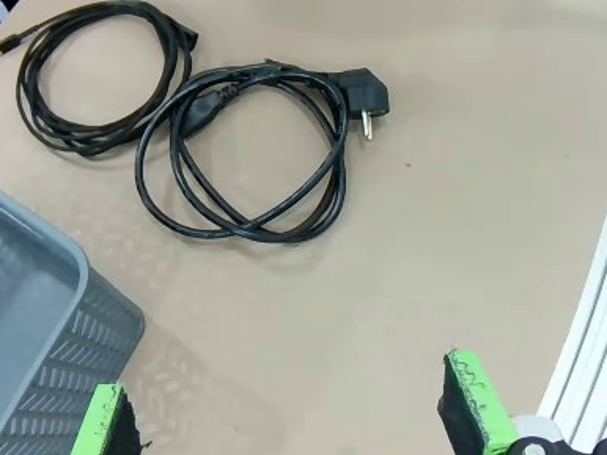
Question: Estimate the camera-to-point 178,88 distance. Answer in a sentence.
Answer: From the lens, point 178,88 is about 17.2 inches away.

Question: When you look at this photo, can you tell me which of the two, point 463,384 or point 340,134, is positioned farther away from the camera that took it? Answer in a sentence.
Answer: In terms of distance to the camera, between point 463,384 and point 340,134 the larger belongs to point 340,134.

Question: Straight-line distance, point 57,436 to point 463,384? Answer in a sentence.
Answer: Going straight from point 57,436 to point 463,384 covers 12.0 inches.

